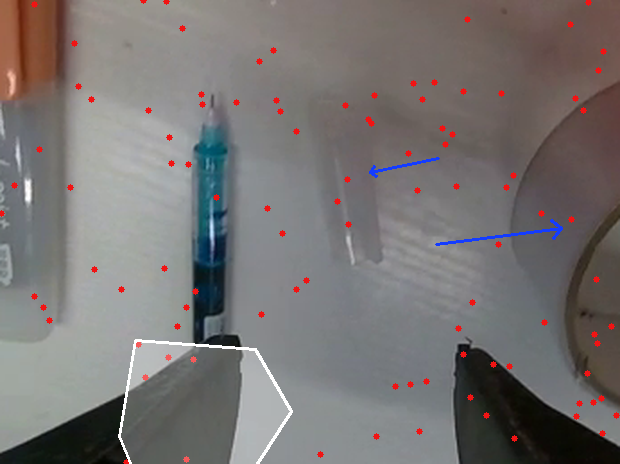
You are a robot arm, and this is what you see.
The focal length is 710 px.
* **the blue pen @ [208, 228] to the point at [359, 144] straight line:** 1.8 inches.
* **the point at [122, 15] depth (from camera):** 6.9 inches.
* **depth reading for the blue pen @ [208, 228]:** 7.7 inches.
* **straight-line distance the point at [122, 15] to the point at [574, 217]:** 4.6 inches.
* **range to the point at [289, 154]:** 7.6 inches.
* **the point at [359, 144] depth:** 7.5 inches.
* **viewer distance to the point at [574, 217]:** 6.4 inches.
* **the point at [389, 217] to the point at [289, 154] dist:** 1.3 inches.
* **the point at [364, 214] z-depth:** 7.9 inches.
